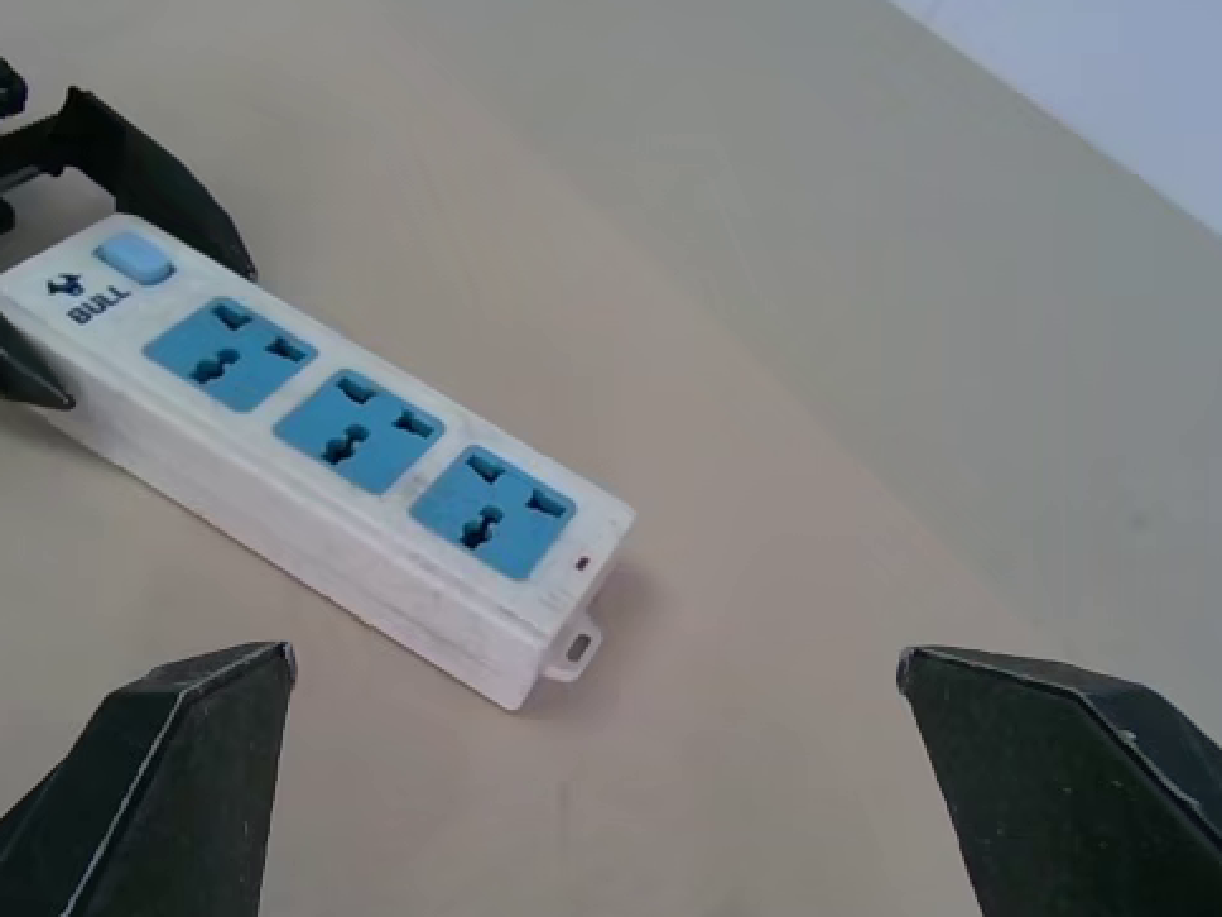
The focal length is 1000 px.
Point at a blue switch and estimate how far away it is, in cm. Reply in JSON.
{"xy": [132, 256], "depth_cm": 27.9}
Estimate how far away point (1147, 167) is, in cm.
56.4
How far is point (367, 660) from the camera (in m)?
0.263
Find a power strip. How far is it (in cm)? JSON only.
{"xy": [468, 546], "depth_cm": 26.5}
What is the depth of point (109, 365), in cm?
25.8
